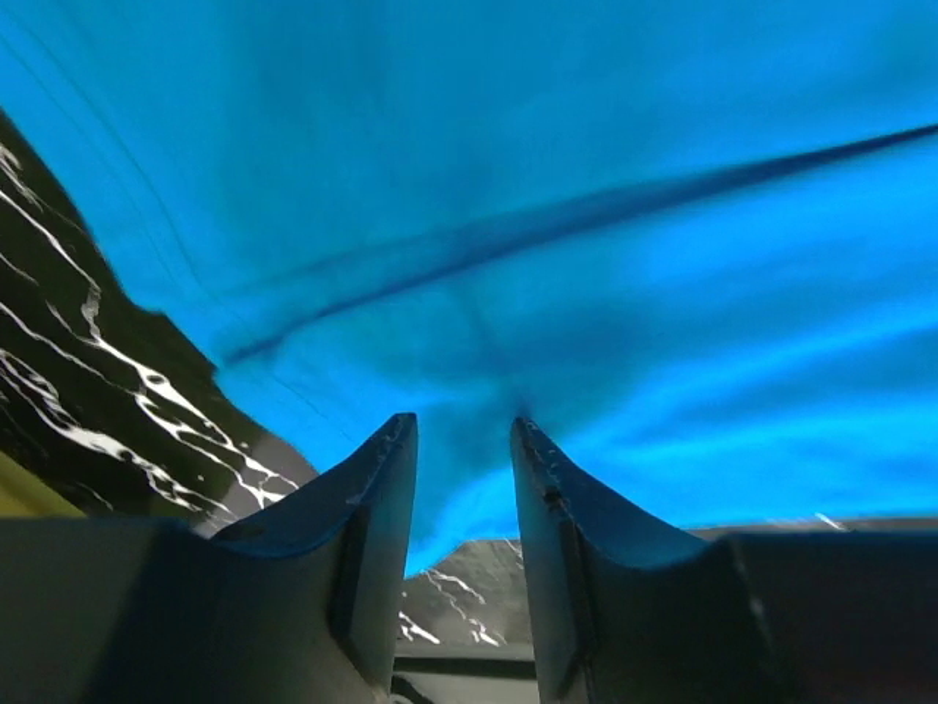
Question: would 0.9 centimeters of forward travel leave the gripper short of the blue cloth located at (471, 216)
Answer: yes

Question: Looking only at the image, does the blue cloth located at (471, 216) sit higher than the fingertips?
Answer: yes

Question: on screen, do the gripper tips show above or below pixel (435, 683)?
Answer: above

